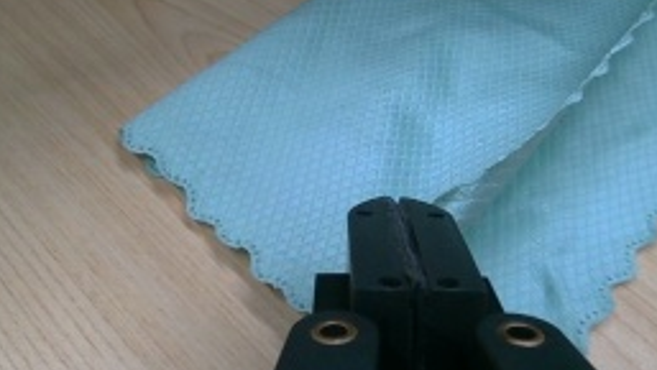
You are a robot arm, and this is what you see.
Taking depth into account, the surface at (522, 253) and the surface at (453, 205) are 2.1cm apart.
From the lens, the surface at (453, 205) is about 13.6cm away.
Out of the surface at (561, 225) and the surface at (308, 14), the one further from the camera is the surface at (308, 14).
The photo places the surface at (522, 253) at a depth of 13.4cm.
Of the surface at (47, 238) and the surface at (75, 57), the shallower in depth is the surface at (47, 238).
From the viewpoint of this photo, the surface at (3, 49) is 18.7cm away.
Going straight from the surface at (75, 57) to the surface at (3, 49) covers 2.4cm.
